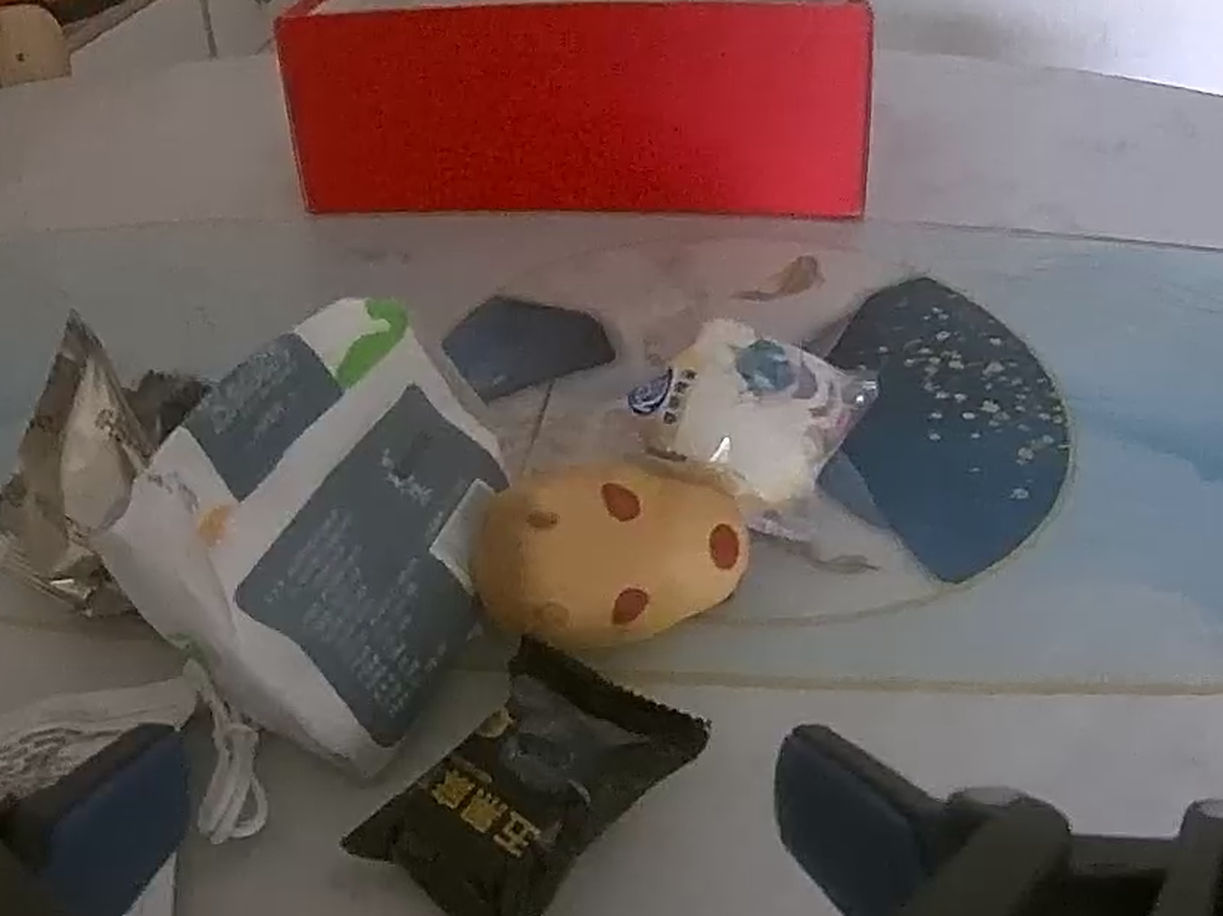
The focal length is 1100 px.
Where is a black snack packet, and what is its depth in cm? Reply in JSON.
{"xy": [528, 807], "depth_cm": 23.3}
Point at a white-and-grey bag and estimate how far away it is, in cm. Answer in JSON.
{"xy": [321, 538], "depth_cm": 27.5}
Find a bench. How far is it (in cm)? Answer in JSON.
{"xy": [1178, 773], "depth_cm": 24.5}
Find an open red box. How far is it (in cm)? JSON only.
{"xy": [578, 112], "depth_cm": 48.3}
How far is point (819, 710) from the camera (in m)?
0.280
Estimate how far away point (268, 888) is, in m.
0.251
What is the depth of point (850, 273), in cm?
45.6
